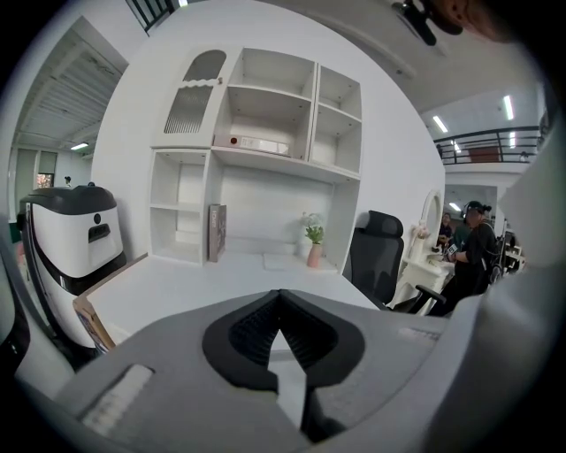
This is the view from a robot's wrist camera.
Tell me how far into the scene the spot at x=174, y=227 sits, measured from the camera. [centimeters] 67.3 cm.
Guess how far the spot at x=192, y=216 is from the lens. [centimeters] 71.6 cm.
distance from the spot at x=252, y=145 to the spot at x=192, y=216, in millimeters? 553 mm.
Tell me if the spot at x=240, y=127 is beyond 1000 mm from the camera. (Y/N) N.
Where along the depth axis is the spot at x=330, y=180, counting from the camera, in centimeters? 75.6 cm.
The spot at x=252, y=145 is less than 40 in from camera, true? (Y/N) Y.
